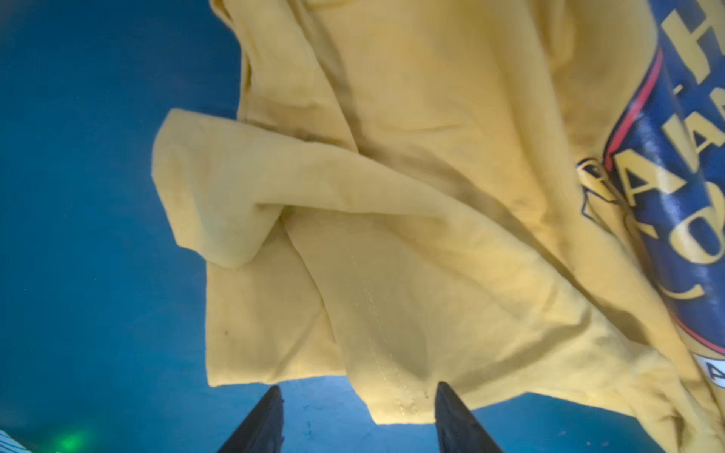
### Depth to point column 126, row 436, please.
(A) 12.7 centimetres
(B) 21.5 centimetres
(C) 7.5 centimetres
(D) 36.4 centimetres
A

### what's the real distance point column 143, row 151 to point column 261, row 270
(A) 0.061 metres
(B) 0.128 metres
A

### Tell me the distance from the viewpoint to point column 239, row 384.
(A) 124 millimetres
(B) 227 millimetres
A

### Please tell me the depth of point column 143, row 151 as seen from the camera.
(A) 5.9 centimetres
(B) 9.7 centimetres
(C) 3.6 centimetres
B

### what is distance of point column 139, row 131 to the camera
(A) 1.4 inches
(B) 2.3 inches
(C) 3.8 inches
C

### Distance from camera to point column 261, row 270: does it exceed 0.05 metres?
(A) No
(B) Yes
B

